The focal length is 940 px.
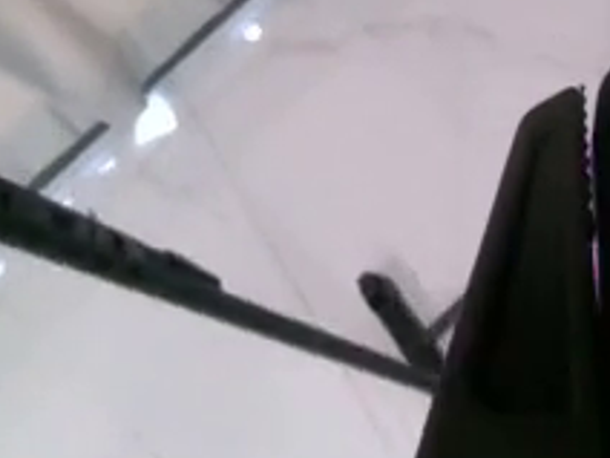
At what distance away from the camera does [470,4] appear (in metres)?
1.362

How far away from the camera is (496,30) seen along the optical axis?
1321 mm

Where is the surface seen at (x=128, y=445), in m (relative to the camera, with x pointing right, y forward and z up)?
(-0.237, 1.446, -0.303)

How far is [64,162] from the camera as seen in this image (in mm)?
1700

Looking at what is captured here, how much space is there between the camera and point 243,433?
134.2 centimetres

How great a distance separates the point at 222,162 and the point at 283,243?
19.8cm

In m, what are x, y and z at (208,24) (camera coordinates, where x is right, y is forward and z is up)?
(-0.154, 1.625, 0.346)

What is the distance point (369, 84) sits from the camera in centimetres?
142.2

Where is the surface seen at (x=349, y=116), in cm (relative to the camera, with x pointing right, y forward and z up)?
(7.1, 142.2, 17.0)

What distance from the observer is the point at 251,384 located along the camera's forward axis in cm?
135.8

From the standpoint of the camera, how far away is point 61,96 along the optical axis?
1588mm

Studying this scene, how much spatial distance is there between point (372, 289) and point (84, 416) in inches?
20.24

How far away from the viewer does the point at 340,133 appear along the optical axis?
1.420m

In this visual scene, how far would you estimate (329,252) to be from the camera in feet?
4.465

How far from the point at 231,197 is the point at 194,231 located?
79 mm

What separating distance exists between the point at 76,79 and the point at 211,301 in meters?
0.870
